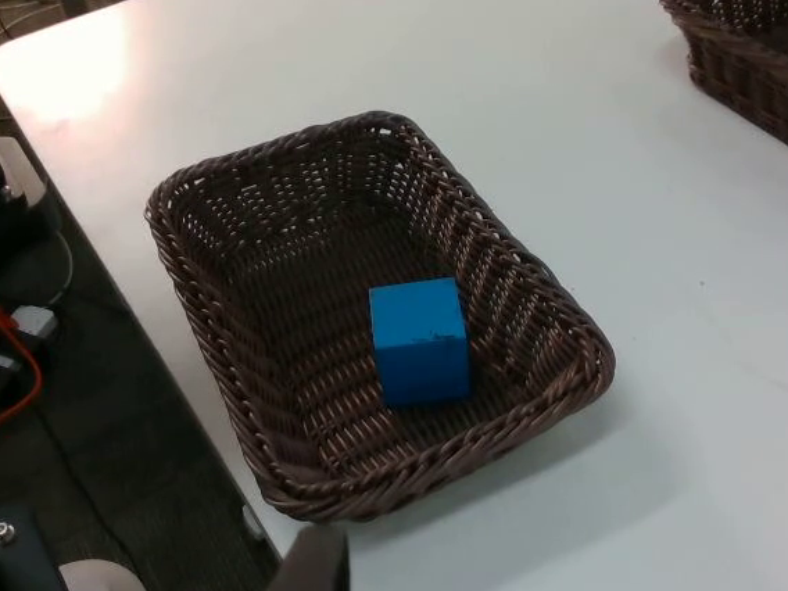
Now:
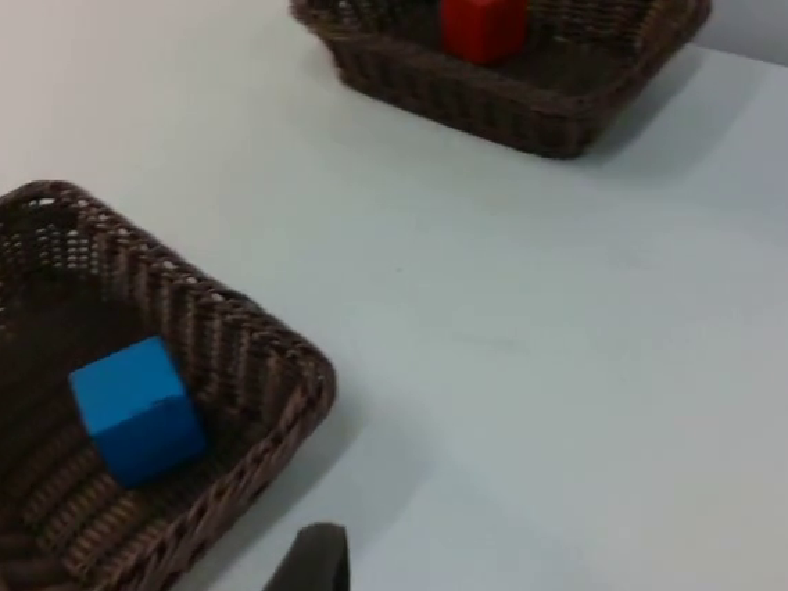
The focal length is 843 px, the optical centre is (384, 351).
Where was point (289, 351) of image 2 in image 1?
[573, 328]
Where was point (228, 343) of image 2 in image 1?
[513, 303]
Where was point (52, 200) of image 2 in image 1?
[389, 131]
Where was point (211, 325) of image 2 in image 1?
[502, 282]
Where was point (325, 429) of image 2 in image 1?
[581, 413]
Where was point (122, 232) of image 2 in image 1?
[444, 175]
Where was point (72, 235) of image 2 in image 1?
[398, 167]
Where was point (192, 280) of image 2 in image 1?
[496, 236]
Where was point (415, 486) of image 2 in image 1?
[659, 497]
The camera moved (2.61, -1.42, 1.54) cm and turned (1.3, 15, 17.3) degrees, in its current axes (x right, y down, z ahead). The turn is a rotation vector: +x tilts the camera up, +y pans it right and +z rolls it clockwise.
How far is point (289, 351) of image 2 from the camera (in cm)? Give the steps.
Match in image 1: (573, 328)
Lens distortion: small
Without the rotation = (573, 328) rotated by (-1.3, -15, -17.3) degrees = (340, 326)
Shift in x = 340 - 289 = 51 px
Pixels from centre = 340 - 384 = -44 px
Depth = (focal length × move right - pixels from centre × move ahead) / shift = (843 × 2.61 - (-44) × 1.54) / 51 = (2200.23 - (-67.76)) / 51 = 2267.99 / 51 = 44.5 cm
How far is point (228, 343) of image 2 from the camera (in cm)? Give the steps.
Match in image 1: (513, 303)
Lens distortion: small
Without the rotation = (513, 303) rotated by (-1.3, -15, -17.3) degrees = (277, 319)
Shift in x = 277 - 228 = 49 px
Pixels from centre = 277 - 384 = -107 px
Depth = (focal length × move right - pixels from centre × move ahead) / shift = (843 × 2.61 - (-107) × 1.54) / 49 = (2200.23 - (-164.78)) / 49 = 2365.01 / 49 = 48.3 cm
